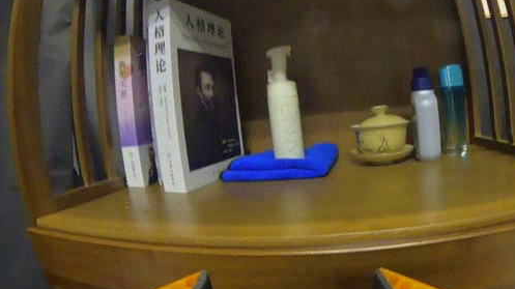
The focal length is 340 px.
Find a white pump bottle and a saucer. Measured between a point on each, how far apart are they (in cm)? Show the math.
White pump bottle: at (283, 94), depth ~ 46.9 cm
Saucer: at (375, 159), depth ~ 43.5 cm
Difference across the image ~ 15.7 cm
Depth difference = 46.9 - 43.5 = 3.4 cm
Total distance = sqrt(difference across the image**2 + depth difference**2) = sqrt(15.7**2 + 3.4**2) = 16.1 cm
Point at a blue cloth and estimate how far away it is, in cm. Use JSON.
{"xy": [260, 167], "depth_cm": 42.8}
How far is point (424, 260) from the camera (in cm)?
20.5
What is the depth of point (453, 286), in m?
0.203
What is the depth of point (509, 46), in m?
0.365
